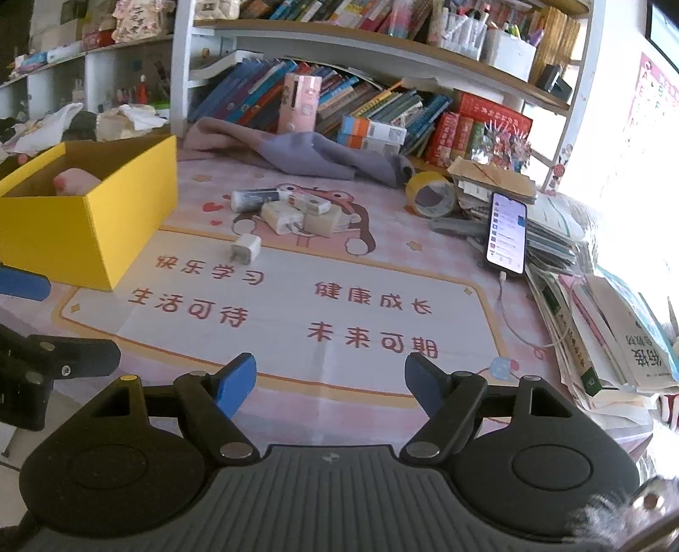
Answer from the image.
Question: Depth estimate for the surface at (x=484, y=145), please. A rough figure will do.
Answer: 0.63 m or so.

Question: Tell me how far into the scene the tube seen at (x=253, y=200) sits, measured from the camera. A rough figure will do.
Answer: Roughly 0.45 m from the viewpoint.

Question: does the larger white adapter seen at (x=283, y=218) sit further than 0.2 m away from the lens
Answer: yes

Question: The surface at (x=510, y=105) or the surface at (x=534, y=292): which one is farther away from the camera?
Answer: The surface at (x=510, y=105) is the more distant one.

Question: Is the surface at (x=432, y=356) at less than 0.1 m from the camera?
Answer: no

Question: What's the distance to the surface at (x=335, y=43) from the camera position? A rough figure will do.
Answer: That's 0.61 m.

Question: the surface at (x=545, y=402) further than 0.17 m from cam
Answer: no

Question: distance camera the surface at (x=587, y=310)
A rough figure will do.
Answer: Maybe 0.33 m.

